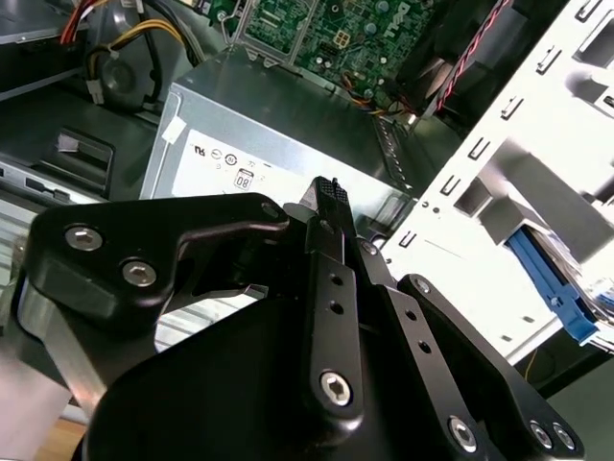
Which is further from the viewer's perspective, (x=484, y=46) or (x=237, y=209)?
(x=484, y=46)

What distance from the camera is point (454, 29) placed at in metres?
0.200

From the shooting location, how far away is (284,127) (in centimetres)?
20.6

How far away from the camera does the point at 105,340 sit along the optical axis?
6.8cm

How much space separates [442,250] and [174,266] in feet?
1.289

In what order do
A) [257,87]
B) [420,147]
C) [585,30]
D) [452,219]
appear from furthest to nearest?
[452,219] > [420,147] > [257,87] > [585,30]

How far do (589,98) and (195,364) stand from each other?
0.372 meters

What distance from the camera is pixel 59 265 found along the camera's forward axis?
66 mm

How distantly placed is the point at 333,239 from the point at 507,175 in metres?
0.315

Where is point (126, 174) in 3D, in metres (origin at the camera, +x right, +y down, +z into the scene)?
(-0.129, -0.039, 0.271)

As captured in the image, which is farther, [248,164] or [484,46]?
[248,164]

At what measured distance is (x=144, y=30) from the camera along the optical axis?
0.262 meters

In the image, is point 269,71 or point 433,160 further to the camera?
point 269,71

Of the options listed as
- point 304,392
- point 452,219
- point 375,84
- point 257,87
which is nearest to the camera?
point 304,392

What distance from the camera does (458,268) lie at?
0.438m

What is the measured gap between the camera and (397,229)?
0.208 metres

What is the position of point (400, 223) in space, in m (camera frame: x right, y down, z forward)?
(0.052, -0.003, 0.207)

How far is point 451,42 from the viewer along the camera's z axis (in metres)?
0.199

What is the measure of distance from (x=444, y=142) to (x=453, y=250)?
0.750 ft

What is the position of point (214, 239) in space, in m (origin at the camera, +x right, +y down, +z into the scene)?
(-0.023, 0.003, 0.095)

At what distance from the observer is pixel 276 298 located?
0.092 metres

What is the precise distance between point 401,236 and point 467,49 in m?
0.096

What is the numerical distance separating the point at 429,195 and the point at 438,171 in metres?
0.013
